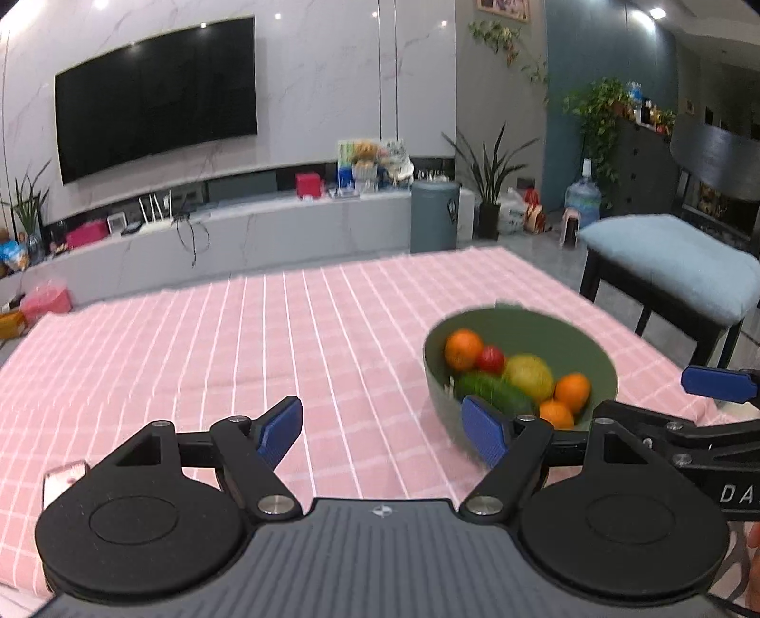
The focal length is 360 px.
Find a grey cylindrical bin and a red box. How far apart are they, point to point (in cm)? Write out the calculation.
Grey cylindrical bin: at (433, 200), depth ≈ 166.2 cm
Red box: at (307, 183), depth ≈ 180.5 cm
Gap across the image ≈ 67.7 cm
Depth gap = 180.5 − 166.2 = 14.3 cm
Straight-line distance = √(gap across the image² + depth gap²) = √(67.7² + 14.3²) = 69.2 cm
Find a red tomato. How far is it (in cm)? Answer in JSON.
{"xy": [489, 361], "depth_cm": 33.8}
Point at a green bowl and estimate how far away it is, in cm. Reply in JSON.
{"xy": [513, 329], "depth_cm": 40.2}
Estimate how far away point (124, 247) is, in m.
1.48
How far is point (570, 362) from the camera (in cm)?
36.1
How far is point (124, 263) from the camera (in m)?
1.51
